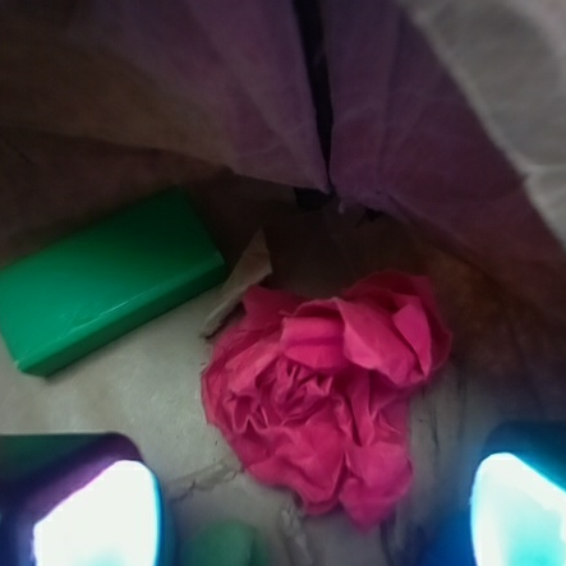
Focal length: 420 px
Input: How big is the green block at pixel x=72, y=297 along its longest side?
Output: 62mm
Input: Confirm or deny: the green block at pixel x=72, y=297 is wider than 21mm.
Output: Yes
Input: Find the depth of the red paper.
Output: 98mm
